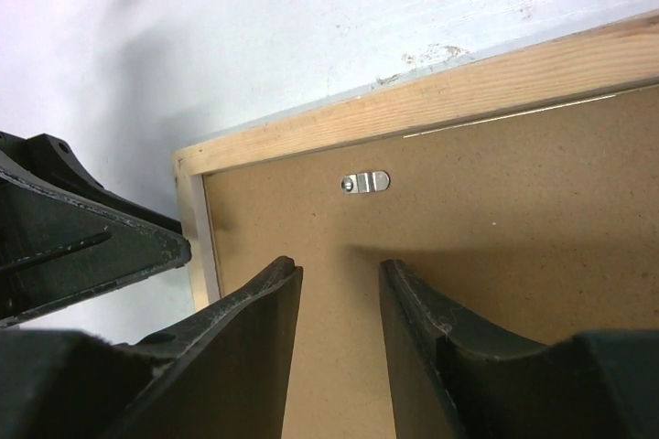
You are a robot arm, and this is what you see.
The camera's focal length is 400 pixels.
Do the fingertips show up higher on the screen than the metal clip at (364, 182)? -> No.
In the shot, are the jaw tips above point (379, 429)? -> Yes.
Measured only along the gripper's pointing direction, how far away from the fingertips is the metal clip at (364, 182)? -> Approx. 2.9 centimeters.
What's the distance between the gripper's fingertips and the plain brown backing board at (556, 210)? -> Around 7.6 centimeters to the plain brown backing board at (556, 210).
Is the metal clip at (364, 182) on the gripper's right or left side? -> Should be right.
